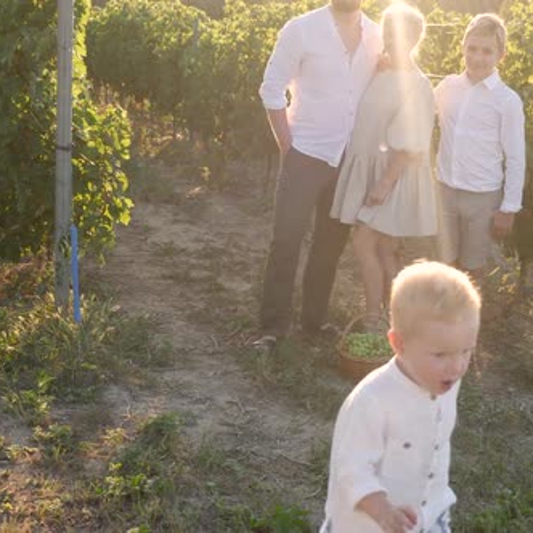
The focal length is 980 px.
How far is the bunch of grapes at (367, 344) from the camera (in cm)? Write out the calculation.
Endpoints: (343, 346), (390, 346)
Actual span ≈ 23.9 cm
Span in pixels = 390 - 343 = 47 px
Depth = focal length * actual span / span in pixels = 980 * 23.9 / 47 = 498.3 cm
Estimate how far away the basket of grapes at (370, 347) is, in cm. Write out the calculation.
Endpoints: (358, 316), (358, 380)
Actual span ≈ 32.8 cm
Span in pixels = 380 - 316 = 64 px
Depth = focal length * actual span / span in pixels = 980 * 32.8 / 64 = 502.2 cm
